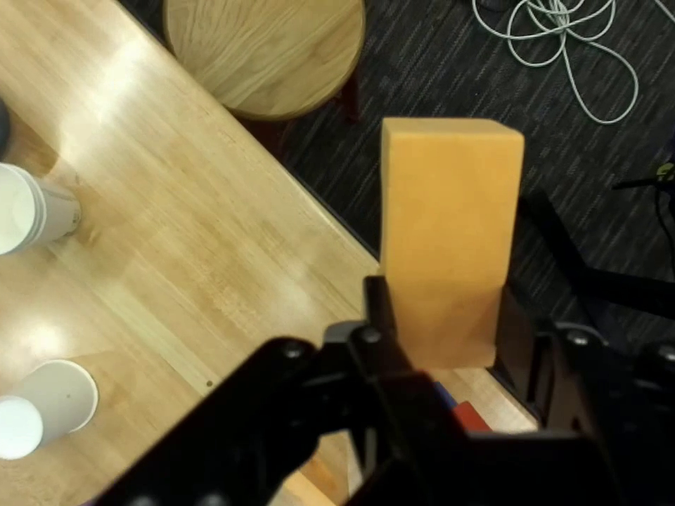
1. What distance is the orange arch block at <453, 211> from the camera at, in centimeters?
15.4 centimeters
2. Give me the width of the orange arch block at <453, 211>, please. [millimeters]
40 millimeters
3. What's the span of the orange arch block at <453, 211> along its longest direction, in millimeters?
81 millimeters
